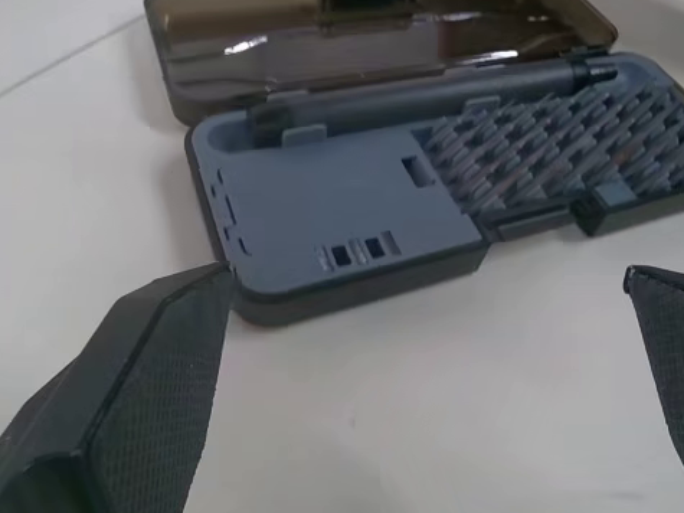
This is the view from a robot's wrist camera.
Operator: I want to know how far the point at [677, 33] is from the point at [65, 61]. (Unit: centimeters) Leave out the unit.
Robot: 29.5
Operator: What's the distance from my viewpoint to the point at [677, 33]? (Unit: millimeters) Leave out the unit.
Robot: 283
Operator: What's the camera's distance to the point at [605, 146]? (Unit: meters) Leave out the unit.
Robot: 0.201
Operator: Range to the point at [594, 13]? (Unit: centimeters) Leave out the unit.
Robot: 26.5
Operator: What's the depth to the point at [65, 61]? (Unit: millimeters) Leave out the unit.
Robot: 233
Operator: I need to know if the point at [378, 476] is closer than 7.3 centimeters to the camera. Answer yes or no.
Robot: no
